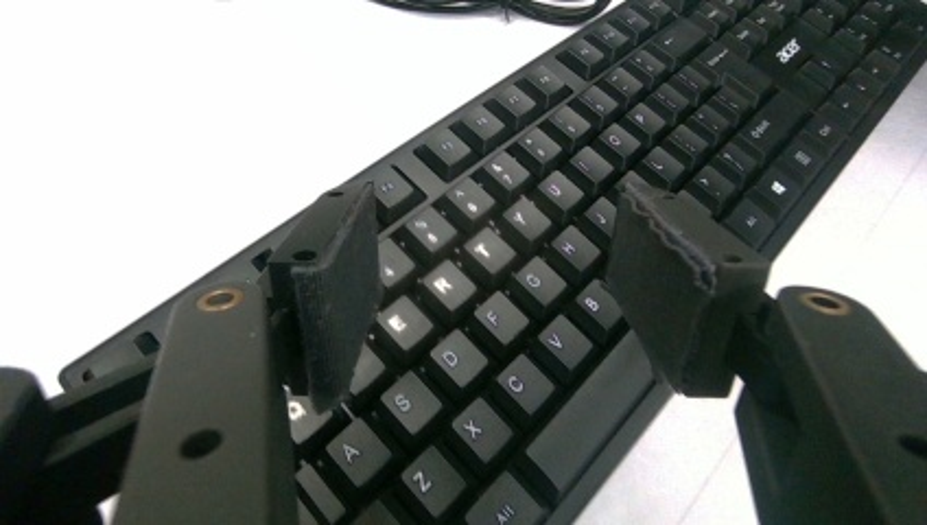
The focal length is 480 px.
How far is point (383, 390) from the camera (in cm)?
13.8
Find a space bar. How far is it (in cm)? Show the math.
Pixel: (571, 440)
Edge pixels: (571, 401), (611, 435)
Span in the image = √((611 − 571)² + (435 − 401)²) = 52 px
True span ≈ 1.5 cm
Distance from the camera = focal length × true span ÷ span in the image = 480 × 1.5 ÷ 52 = 13.8 cm
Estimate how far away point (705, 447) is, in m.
0.16
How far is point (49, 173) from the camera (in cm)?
17.6
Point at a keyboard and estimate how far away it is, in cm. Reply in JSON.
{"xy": [720, 99], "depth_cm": 20.8}
